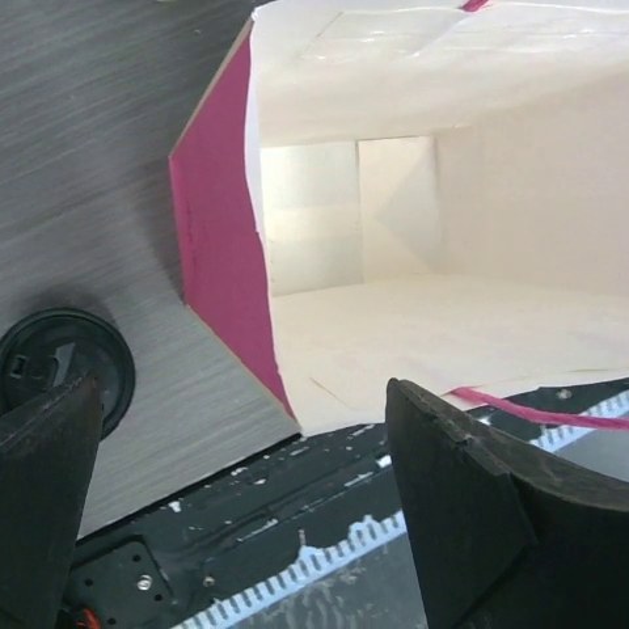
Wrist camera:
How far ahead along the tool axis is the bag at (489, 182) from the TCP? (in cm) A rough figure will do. The bag at (489, 182) is 24 cm ahead.
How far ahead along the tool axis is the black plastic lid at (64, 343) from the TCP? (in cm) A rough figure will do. The black plastic lid at (64, 343) is 14 cm ahead.
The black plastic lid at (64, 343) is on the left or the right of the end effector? That's left.
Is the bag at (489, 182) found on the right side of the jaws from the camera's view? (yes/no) Yes
